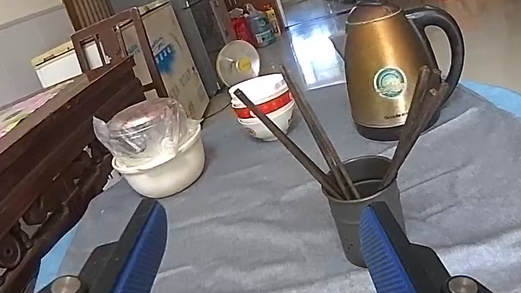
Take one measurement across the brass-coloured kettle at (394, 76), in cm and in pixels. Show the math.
Real span ≈ 21.9 cm
Opposite edges: (376, 139), (415, 9)
Apparent span = √((415 − 376)² + (139 − 9)²) = 136 px
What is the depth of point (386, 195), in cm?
36.9
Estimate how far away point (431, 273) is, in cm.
8.5
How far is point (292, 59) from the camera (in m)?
3.641
